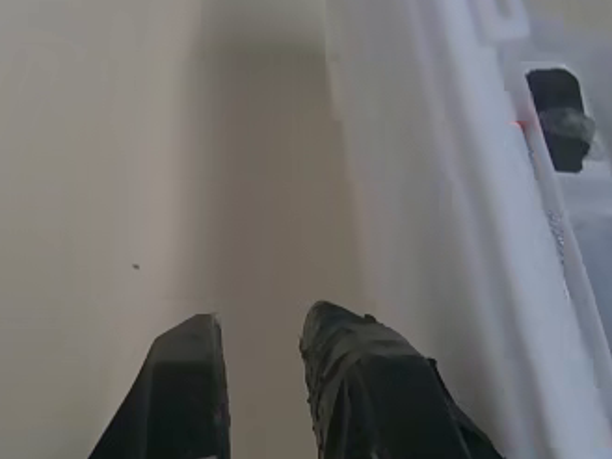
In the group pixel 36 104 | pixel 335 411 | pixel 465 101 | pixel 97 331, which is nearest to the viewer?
pixel 335 411

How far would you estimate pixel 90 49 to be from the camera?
22.7cm

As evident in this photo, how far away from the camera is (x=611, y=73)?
26.2cm

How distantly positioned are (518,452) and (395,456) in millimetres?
21

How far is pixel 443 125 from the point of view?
111 millimetres

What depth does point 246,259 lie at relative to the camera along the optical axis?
0.20 metres

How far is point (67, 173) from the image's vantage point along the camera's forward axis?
7.91 inches

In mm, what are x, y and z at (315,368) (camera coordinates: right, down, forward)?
(1, 19, 98)

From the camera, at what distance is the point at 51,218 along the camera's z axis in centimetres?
19.3

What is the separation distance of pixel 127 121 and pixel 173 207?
33 millimetres

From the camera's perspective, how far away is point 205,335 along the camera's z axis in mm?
87

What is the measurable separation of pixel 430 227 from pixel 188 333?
4.5 centimetres

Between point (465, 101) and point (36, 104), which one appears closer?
point (465, 101)

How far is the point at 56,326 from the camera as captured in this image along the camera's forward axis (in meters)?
0.18

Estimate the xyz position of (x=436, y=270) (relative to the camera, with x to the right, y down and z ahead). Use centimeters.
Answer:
(1.9, 0.6, 11.3)

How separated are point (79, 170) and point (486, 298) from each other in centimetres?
14.0

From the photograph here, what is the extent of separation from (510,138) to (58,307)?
121 millimetres

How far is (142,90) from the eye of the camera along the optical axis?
8.72 inches

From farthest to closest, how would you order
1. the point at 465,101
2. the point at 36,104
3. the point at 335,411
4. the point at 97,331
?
1. the point at 36,104
2. the point at 97,331
3. the point at 465,101
4. the point at 335,411

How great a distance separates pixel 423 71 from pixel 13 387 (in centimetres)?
11.7

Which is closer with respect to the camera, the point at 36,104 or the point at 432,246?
the point at 432,246

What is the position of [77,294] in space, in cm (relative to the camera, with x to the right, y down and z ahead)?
(-5.8, 1.7, 18.2)
